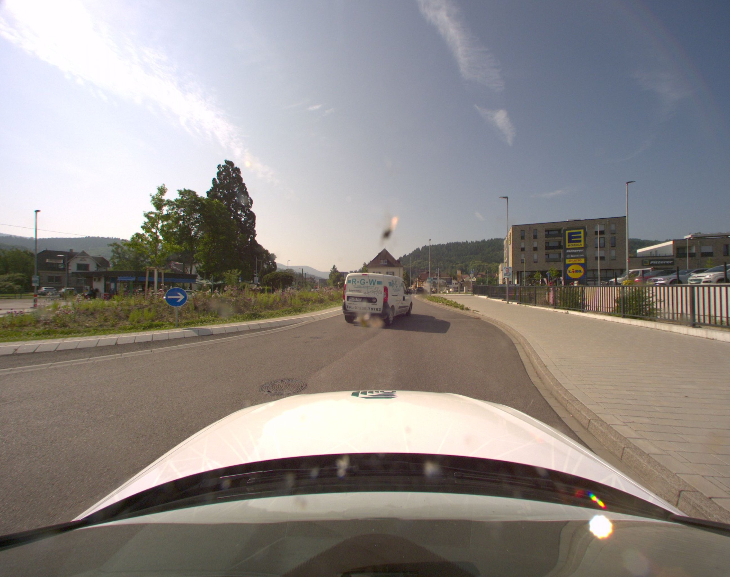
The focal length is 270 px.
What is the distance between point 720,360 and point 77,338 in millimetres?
13772

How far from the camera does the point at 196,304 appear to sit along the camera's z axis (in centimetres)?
1152

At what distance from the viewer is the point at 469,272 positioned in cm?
3400

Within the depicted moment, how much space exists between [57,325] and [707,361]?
57.2 ft

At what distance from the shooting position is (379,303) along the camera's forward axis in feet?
29.9

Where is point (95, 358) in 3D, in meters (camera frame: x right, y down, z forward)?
(-5.82, 1.50, 5.78)

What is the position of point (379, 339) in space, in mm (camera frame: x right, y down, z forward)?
(243, 1416, 7404)

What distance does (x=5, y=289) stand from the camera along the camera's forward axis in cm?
5826

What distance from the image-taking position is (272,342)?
23.5ft

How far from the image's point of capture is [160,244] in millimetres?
15196

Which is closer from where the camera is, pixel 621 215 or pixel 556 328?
pixel 556 328

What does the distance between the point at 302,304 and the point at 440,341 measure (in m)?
10.3

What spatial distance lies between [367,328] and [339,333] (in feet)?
4.02

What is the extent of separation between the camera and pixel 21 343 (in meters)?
6.67

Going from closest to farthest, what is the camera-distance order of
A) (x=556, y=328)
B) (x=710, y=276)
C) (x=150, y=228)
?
1. (x=556, y=328)
2. (x=150, y=228)
3. (x=710, y=276)

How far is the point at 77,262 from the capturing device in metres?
71.5

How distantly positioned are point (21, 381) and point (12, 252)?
115518 millimetres

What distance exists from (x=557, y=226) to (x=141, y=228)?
8224 centimetres

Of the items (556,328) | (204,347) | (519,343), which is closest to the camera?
(204,347)

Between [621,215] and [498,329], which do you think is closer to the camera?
[498,329]

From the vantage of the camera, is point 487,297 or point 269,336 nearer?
point 269,336

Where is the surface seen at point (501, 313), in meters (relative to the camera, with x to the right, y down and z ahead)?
(6.37, 1.27, 13.24)

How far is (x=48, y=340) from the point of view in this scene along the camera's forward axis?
7.04m
